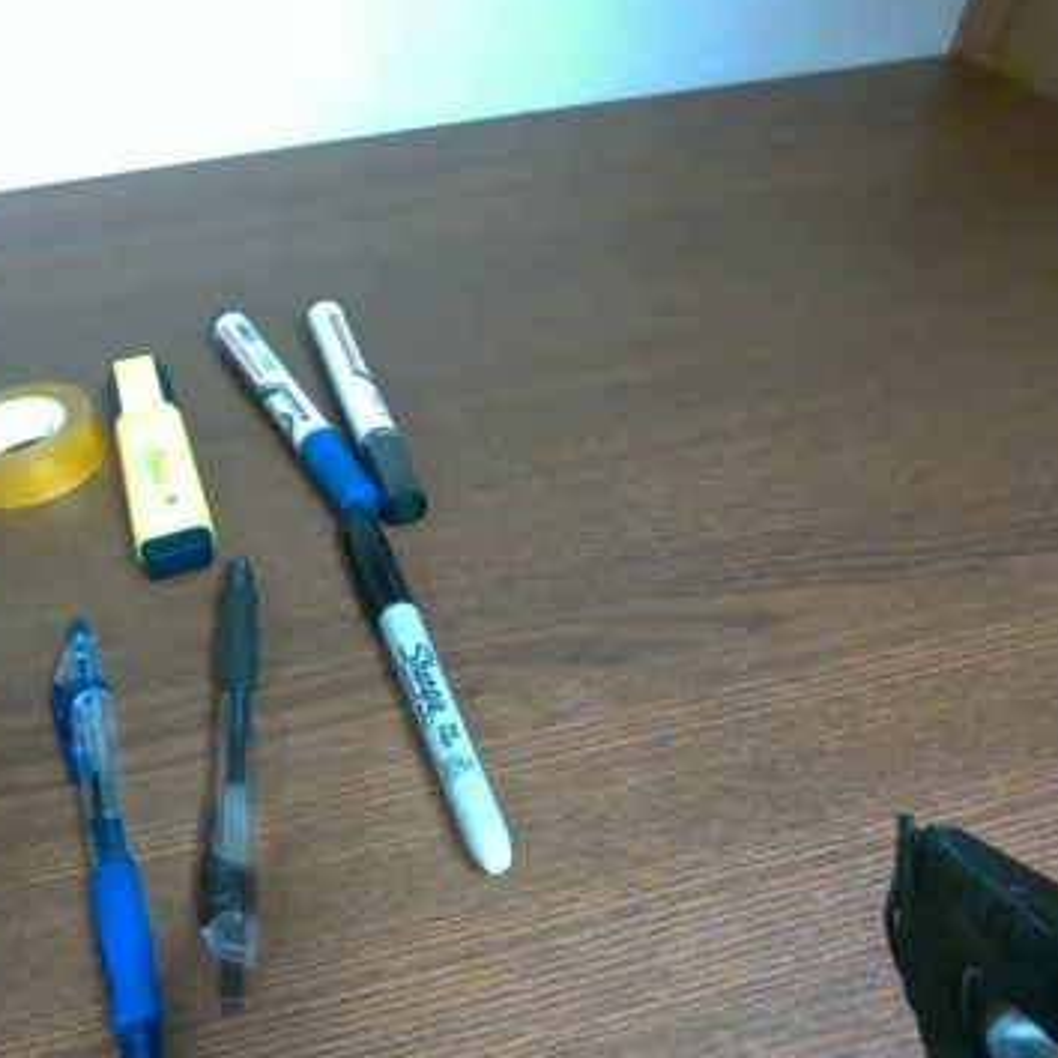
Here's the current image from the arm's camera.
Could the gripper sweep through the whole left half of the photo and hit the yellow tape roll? yes
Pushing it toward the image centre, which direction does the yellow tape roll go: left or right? right
